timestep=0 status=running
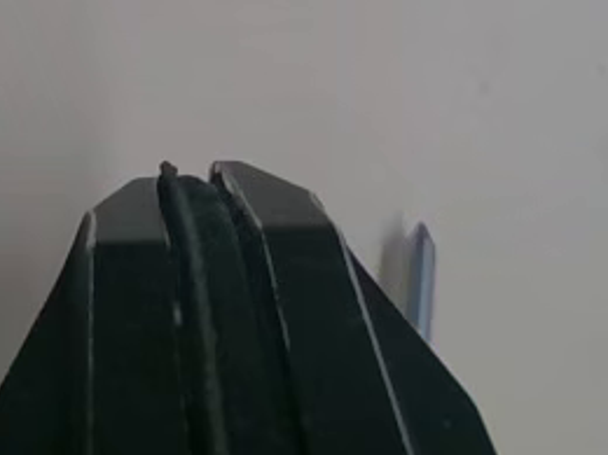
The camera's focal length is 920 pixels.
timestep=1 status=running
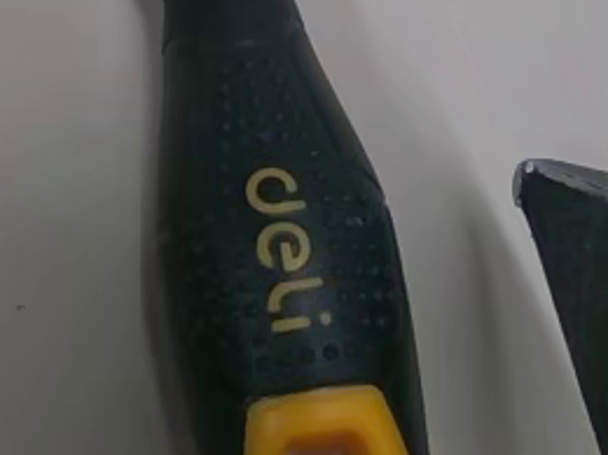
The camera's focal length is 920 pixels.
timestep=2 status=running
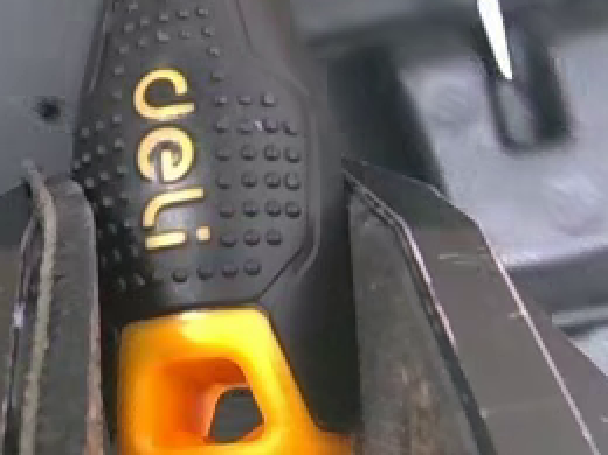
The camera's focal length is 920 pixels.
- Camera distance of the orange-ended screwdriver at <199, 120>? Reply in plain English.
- The estimated depth of the orange-ended screwdriver at <199, 120> from the camera is 8.4 centimetres.
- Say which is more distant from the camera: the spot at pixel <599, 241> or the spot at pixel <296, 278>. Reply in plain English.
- Between the spot at pixel <599, 241> and the spot at pixel <296, 278>, the more distant from the lens is the spot at pixel <599, 241>.
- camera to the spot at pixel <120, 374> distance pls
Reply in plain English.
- The range from the camera to the spot at pixel <120, 374> is 8.4 centimetres.
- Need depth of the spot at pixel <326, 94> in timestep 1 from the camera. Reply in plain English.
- The spot at pixel <326, 94> in timestep 1 lies at roughly 10.1 centimetres from the camera.
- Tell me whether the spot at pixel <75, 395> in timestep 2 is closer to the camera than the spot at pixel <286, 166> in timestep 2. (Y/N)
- Y
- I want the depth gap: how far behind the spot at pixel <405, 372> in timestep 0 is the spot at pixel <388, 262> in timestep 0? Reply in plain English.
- With the spot at pixel <405, 372> in timestep 0 set to zero depth, the spot at pixel <388, 262> in timestep 0 sits at 8.2 centimetres.
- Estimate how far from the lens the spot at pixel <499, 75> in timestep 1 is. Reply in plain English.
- From where the picture was taken, the spot at pixel <499, 75> in timestep 1 is about 12.1 centimetres away.
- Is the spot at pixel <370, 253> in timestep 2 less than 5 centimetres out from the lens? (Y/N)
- N
